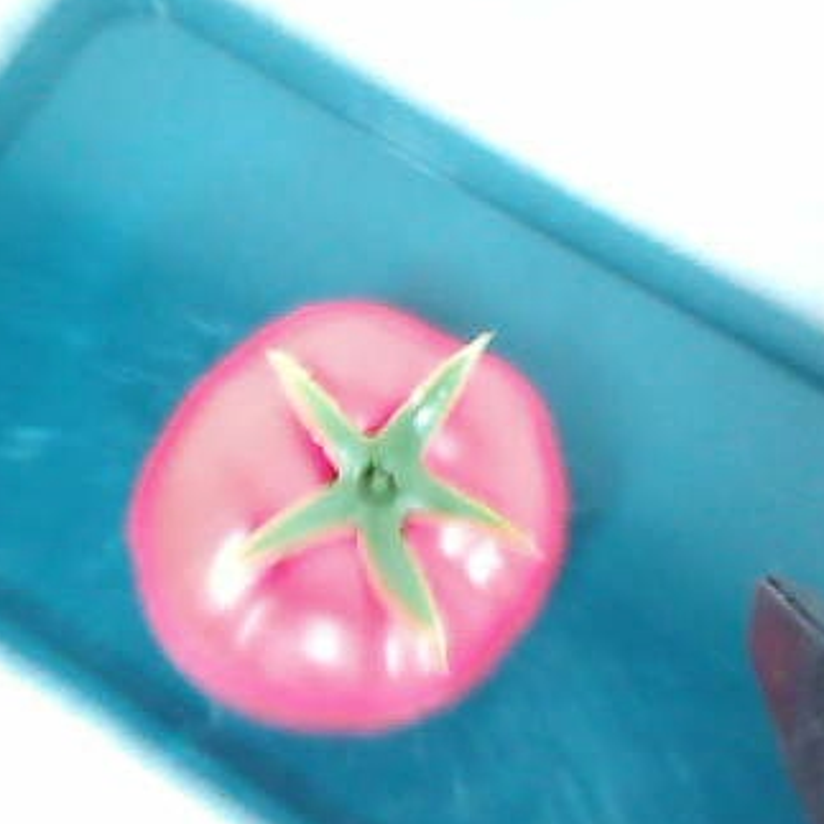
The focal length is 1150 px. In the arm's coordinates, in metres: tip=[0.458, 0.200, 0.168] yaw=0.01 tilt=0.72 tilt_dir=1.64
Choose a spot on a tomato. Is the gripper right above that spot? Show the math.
Tomato: pixel (350, 516)
Spot straight below the gripper: (352, 669)
Offset right in the image ≈ 0.000 m
Offset up in the image ≈ 0.023 m
Image right, in the arm's axes = (cos(yaw), sin(yaw)) = (cos(0.01), sin(0.01)) = (1.000, 0.010)
Image up, in the arm's axes = (-sin(yaw), cos(yaw)) = (-0.010, 1.000)
Move = offset right * image right + offset up * image up = 0.000 * (1.000, 0.010) + 0.023 * (-0.010, 1.000) = (0.000, 0.023) m
Goal = tip + move = (0.458, 0.200) + (0.000, 0.023) = (0.458, 0.223) m
Distance to move = sqrt(0.000^2 + 0.023^2) = 0.023 m
Lined up (within 0.02 m)? 0.023 >= 0.02, so no
